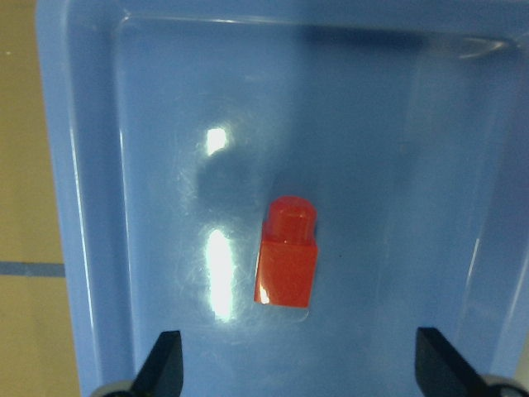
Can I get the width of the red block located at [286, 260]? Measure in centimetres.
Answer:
3.0cm
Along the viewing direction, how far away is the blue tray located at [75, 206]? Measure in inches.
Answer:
7.9in
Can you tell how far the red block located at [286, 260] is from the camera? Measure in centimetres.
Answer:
20.5cm
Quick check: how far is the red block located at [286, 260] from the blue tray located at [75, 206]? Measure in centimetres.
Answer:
11.4cm
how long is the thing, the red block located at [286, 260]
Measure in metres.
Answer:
0.061m
